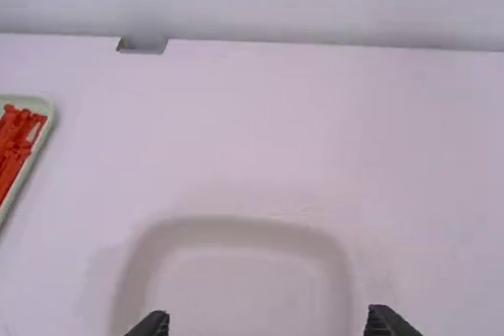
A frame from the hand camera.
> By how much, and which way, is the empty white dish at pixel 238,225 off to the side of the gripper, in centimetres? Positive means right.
-2.7
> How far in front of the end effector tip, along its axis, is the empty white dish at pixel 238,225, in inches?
8.7
